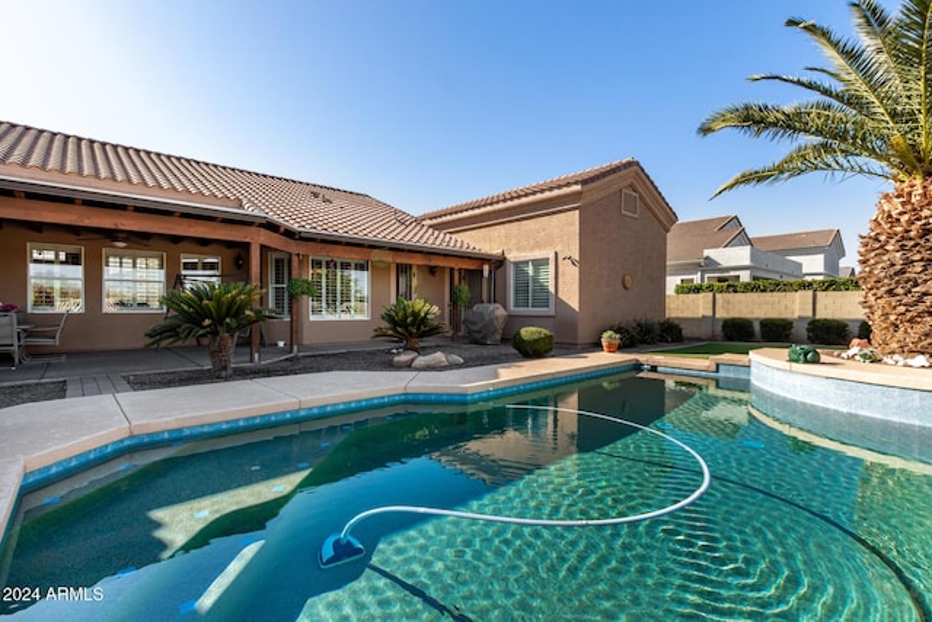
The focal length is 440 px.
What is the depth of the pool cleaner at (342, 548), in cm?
351.6
